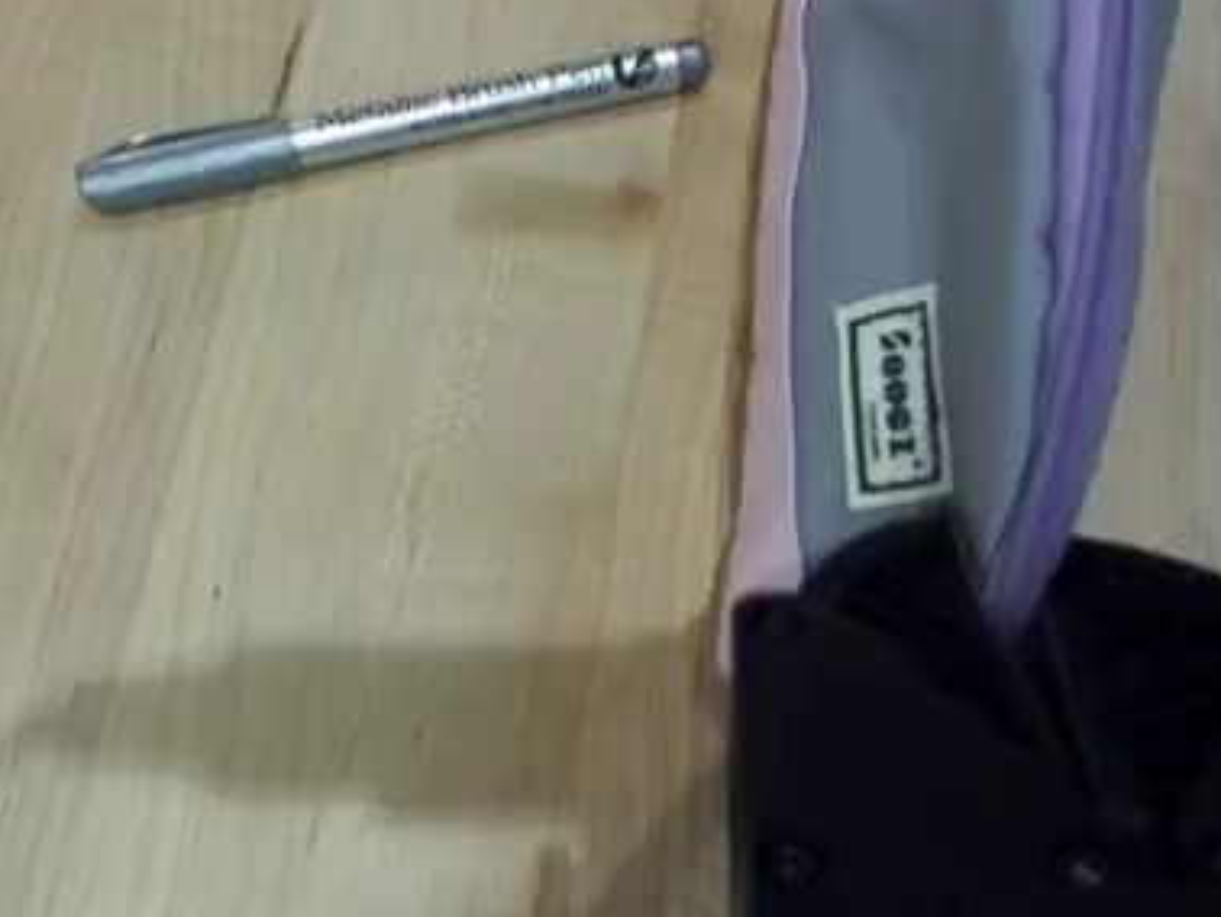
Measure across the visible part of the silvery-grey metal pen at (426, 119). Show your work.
True size ≈ 14.2 cm
Endpoints: (78, 184), (707, 68)
Size in pixels = √((707 − 78)² + (184 − 68)²) = 640 px
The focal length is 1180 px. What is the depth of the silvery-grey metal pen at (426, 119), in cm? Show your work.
Distance from the camera = focal length × true size / size in pixels = 1180 × 14.2 / 640 = 26.2 cm
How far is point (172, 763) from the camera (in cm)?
23.2
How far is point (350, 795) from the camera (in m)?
0.235
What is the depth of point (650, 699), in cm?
24.9
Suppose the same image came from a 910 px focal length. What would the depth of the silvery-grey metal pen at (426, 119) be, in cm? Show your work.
Distance from the camera = focal length × true size / size in pixels = 910 × 14.2 / 640 = 20.2 cm
